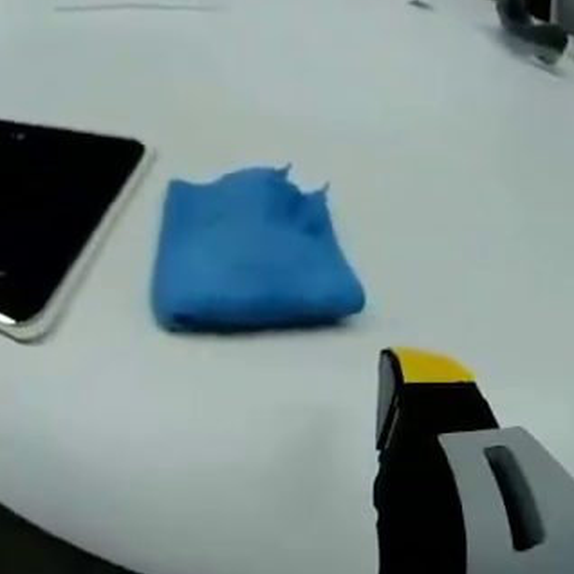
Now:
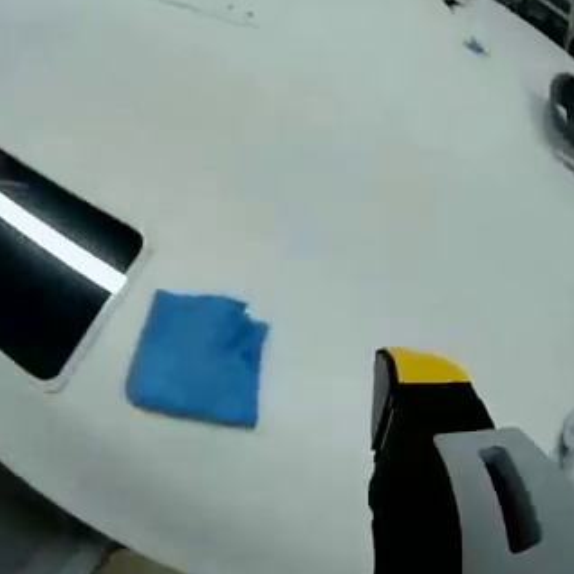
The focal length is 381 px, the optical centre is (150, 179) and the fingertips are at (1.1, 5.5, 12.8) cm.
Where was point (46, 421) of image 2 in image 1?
[31, 391]
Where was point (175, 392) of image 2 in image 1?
[229, 288]
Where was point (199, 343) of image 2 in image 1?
[241, 222]
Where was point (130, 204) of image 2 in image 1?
[126, 131]
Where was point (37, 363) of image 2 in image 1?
[13, 301]
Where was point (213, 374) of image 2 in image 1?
[275, 256]
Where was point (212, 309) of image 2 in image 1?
[243, 184]
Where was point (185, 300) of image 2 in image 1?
[204, 186]
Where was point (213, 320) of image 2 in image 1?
[250, 194]
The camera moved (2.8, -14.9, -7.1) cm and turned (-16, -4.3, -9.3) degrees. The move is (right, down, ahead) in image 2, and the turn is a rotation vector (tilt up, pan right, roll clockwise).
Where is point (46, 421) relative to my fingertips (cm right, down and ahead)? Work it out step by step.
Match in image 1: (31, 391)
Lens distortion: too large to triangulate
Depth ≈ 25.4 cm
Right of the camera ≈ -8.5 cm
Down from the camera ≈ 19.5 cm
From the fingertips = (right, down, depth) − fingertips = (-8.5, 19.5, 25.4) − (1.1, 5.5, 12.8) = (-9.6, 14.0, 12.6) cm
If I closed now, would that point be between the fingertips? no
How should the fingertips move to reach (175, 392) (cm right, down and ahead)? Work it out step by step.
Match in image 1: (229, 288)
Lens distortion: too large to triangulate
Depth ≈ 24.7 cm
Right of the camera ≈ 1.8 cm
Down from the camera ≈ 15.6 cm
From the fingertips = (right, down, depth) − fingertips = (1.8, 15.6, 24.7) − (1.1, 5.5, 12.8) = (0.7, 10.1, 11.9) cm
If I closed now, would that point be between the fingertips? no
